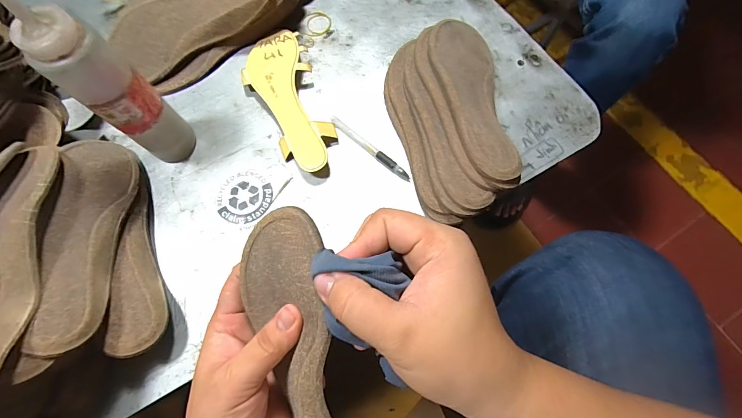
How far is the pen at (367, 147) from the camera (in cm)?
43.7
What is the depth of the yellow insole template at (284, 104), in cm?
45.4
